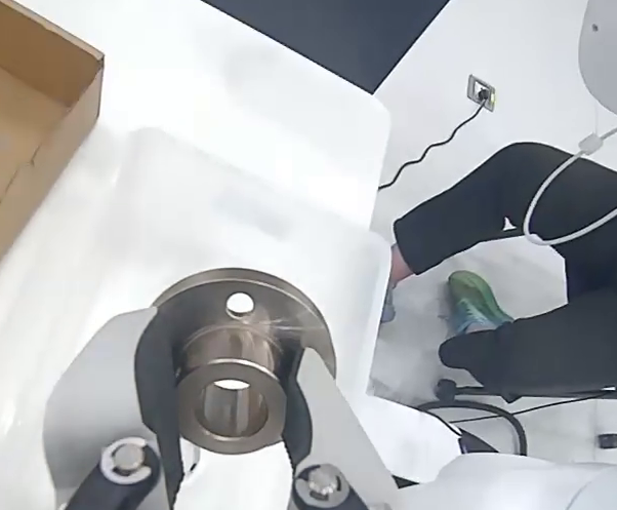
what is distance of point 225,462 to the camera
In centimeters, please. 34.0cm
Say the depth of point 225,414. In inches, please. 4.8in
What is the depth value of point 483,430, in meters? 1.420m
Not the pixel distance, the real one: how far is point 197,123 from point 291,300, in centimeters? 37.8cm
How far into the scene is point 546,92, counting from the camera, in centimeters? 228.7cm
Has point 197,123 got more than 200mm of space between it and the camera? yes
